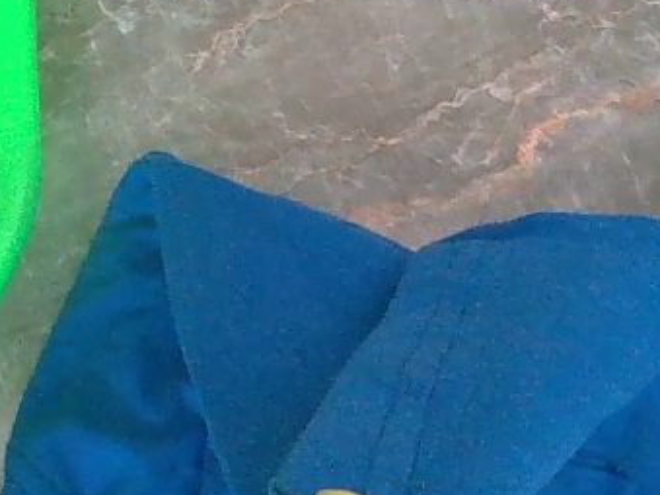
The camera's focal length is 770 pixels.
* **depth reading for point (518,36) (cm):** 34
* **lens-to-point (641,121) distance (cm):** 35
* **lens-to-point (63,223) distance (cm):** 28
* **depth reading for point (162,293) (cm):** 28
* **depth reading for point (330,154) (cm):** 31
